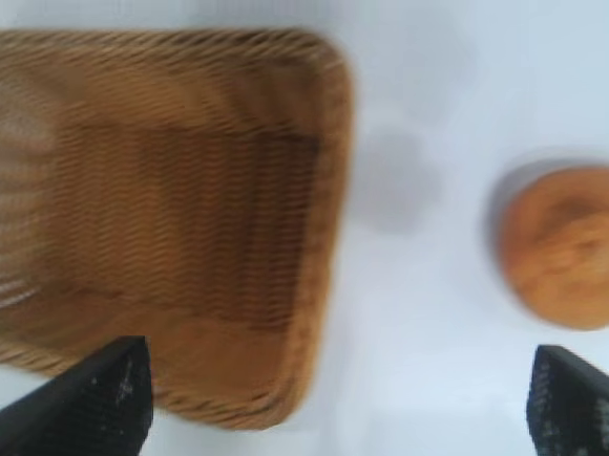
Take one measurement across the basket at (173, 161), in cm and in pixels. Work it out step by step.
True span ~ 20.0 cm
Edges: (175, 31), (175, 412)
Span in the image = 412 - 31 = 381 px
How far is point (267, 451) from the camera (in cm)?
35.2
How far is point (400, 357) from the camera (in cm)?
32.2
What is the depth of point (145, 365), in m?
0.116
